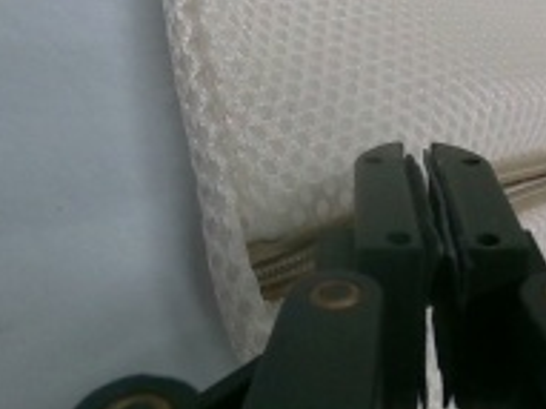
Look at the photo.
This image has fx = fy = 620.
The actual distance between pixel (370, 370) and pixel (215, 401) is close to 0.7 in.
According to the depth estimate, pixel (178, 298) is 4.6 in from the camera.
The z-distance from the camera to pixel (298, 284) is 2.9 in.
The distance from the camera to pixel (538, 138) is 7.4 in.
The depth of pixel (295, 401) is 2.3 in.
